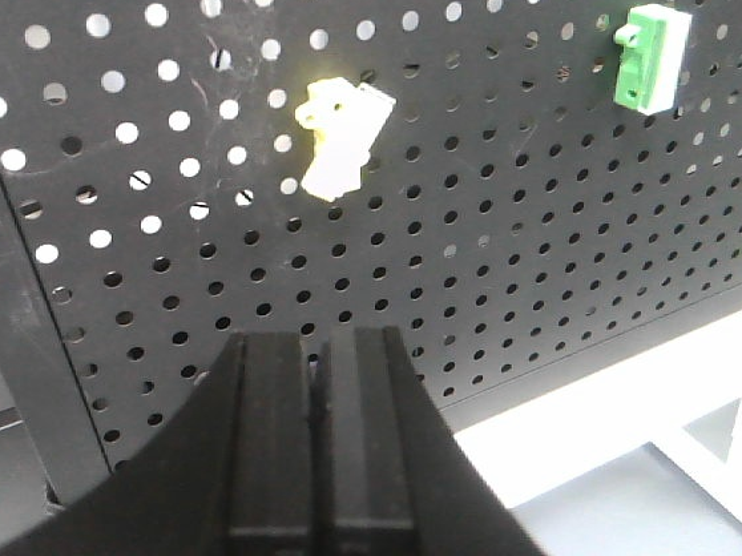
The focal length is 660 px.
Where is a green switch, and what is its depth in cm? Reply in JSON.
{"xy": [650, 57], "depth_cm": 23.8}
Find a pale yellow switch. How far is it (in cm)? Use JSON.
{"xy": [339, 137], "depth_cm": 20.5}
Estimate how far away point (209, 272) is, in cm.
22.5
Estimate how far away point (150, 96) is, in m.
0.192
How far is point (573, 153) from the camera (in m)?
0.265
